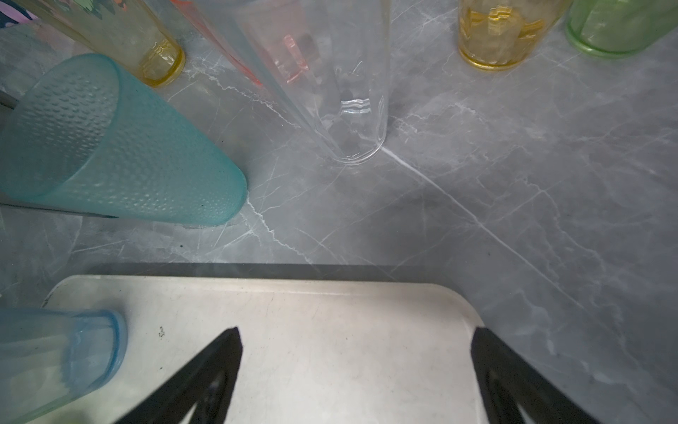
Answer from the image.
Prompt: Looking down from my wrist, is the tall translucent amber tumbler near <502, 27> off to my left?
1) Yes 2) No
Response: 2

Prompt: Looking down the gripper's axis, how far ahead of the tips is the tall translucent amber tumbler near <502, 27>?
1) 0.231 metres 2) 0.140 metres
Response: 2

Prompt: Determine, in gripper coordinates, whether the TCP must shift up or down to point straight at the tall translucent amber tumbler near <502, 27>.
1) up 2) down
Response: 1

